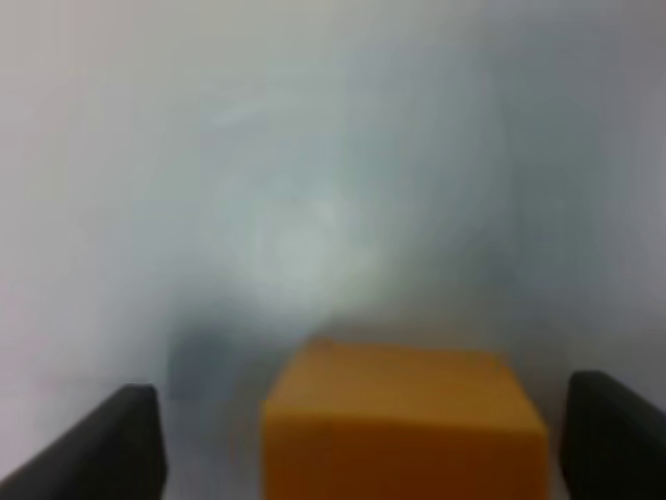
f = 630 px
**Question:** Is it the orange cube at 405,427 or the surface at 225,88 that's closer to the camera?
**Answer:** orange cube at 405,427

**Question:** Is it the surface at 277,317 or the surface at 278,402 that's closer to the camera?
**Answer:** surface at 278,402

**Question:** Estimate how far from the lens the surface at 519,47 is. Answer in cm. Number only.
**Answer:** 11.9

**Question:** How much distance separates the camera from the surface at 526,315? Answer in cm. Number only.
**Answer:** 12.7

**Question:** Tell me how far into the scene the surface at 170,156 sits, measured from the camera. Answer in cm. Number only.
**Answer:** 13.0

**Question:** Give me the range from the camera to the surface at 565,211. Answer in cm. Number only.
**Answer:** 12.3

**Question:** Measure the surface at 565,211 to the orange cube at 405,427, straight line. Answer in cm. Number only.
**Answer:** 5.7

